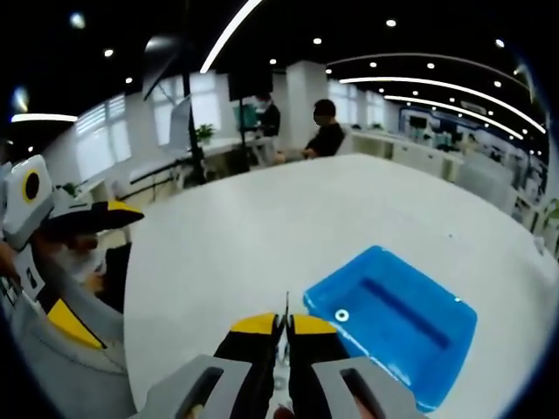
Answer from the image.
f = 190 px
Check whether the distance from the camera to the point at (214,152) is below 340 cm. Reply YES or NO.
=> YES
Depth estimate for the point at (379,289), please. Give it in cm. Just the number.
=> 20.7
Quick one: depth of the container @ (410,332) in cm? Just the number.
=> 14.9
quick check: the point at (224,102) or the point at (277,272) closer to cam?
=> point at (277,272)
Less than 100 cm between the lens and the point at (347,178)? Reply YES or NO.
=> YES
depth from camera for the point at (370,341)
Give it in cm. Just the number.
=> 15.4
What distance separates the container @ (410,332) from the point at (312,218) in cm? Just the number.
=> 28.9
From the camera, how far is the point at (312,218) in cm? Just the number.
=> 38.8
